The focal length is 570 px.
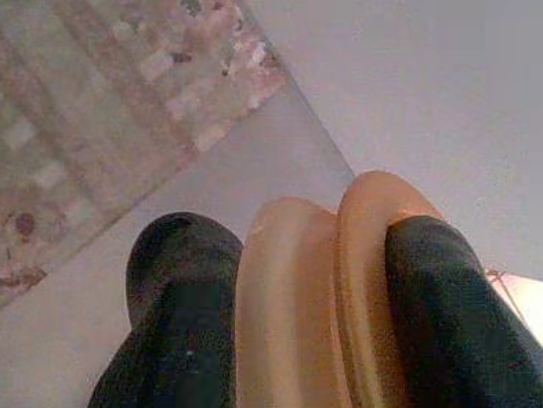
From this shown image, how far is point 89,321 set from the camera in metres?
0.663

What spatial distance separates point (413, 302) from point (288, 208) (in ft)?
0.112

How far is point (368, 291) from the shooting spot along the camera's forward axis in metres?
0.075

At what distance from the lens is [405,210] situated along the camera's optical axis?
97 mm

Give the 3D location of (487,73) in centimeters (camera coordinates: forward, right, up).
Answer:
(32.5, 12.4, 7.5)

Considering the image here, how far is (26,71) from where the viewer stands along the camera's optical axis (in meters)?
0.642

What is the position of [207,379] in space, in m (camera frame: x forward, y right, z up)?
(0.059, -0.007, -0.019)

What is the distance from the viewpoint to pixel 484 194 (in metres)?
0.418

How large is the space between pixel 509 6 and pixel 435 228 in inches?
9.22

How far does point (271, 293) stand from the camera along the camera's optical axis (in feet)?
0.238

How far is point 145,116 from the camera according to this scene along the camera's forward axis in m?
0.666

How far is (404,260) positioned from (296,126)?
62.4 cm

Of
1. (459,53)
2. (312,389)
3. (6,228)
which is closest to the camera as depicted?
(312,389)

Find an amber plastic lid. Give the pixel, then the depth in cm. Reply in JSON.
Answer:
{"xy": [319, 358], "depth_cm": 6.7}

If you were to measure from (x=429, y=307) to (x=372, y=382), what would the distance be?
11 millimetres

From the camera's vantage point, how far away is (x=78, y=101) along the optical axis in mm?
652

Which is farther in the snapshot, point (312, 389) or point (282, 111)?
point (282, 111)

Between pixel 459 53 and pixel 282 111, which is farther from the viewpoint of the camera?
pixel 282 111
